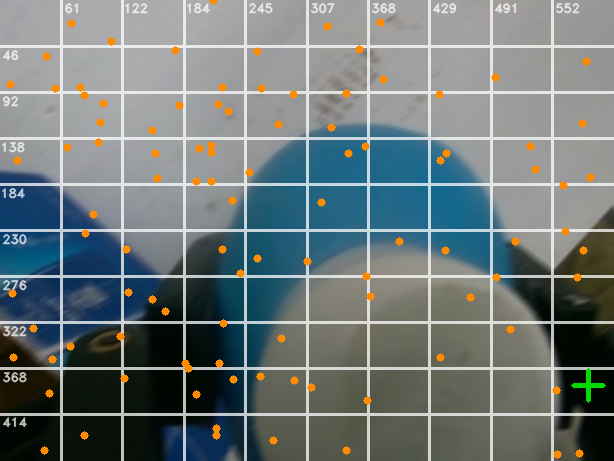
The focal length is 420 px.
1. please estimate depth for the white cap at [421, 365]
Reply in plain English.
The camera is separated from the white cap at [421, 365] by 0.057 m.
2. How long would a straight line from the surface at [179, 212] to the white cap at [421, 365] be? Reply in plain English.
In the real scene, the surface at [179, 212] and the white cap at [421, 365] are separated by 0.323 m, point to point.
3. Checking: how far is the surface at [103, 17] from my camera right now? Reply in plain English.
Along the camera's viewing axis, the surface at [103, 17] is 0.339 m out.
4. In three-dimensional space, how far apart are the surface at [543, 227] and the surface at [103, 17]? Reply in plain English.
The distance separating the surface at [543, 227] and the surface at [103, 17] is roughly 0.408 m.
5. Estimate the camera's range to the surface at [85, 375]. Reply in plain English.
In camera coordinates, the surface at [85, 375] has a depth of 0.064 m.
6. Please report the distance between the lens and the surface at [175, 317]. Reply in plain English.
The depth of the surface at [175, 317] is 0.074 m.
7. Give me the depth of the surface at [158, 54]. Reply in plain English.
From where the picture was taken, the surface at [158, 54] is about 0.341 m away.
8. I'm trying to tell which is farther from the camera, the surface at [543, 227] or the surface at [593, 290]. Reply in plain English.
For the surface at [543, 227] versus the surface at [593, 290], the deeper object is the surface at [593, 290].
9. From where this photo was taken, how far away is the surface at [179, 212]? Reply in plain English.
Looking through the camera, the surface at [179, 212] is about 0.353 m away.
